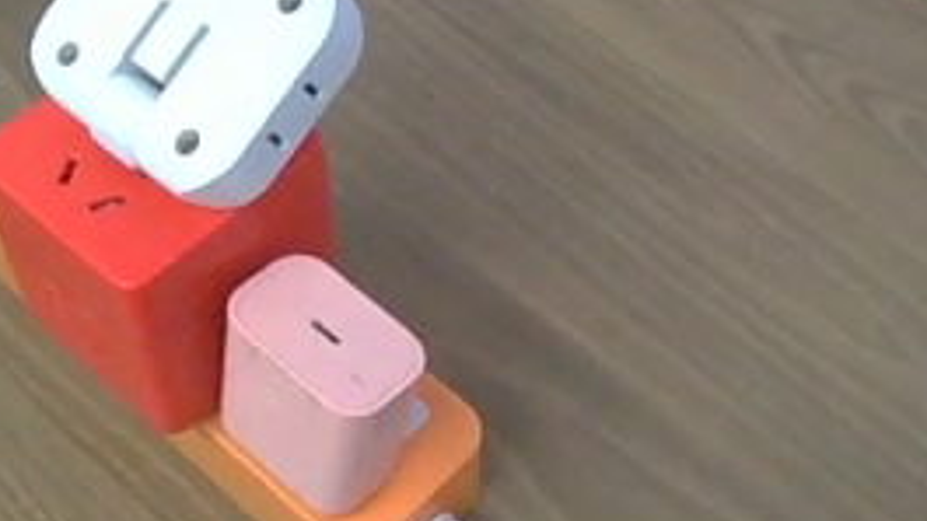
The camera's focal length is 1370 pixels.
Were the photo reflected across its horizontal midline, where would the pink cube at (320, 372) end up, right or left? left
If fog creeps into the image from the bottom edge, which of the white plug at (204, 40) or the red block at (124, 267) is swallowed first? the red block
